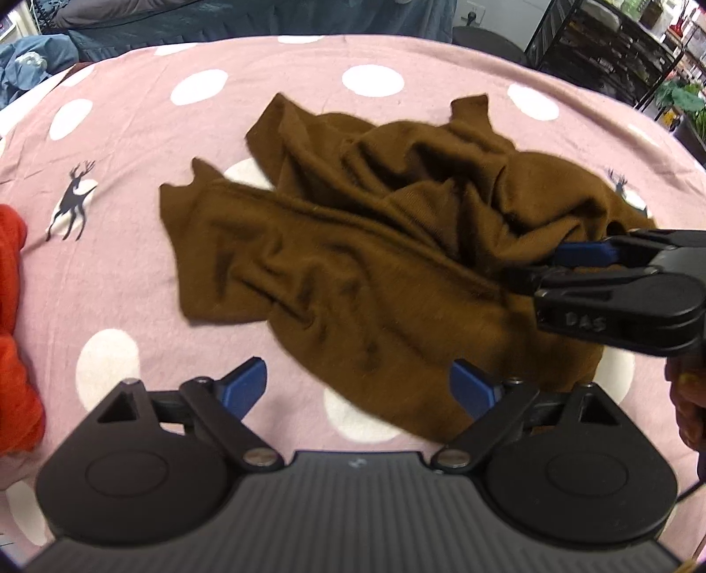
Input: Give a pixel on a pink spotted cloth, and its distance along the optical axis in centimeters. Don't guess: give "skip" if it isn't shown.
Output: 133,132, 26 centimeters
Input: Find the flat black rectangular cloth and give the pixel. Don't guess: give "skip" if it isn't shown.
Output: skip
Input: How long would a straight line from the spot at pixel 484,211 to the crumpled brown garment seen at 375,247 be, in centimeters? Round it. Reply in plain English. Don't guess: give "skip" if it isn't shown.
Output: Straight-line distance, the spot at pixel 484,211 to the crumpled brown garment seen at 375,247: 8 centimeters.
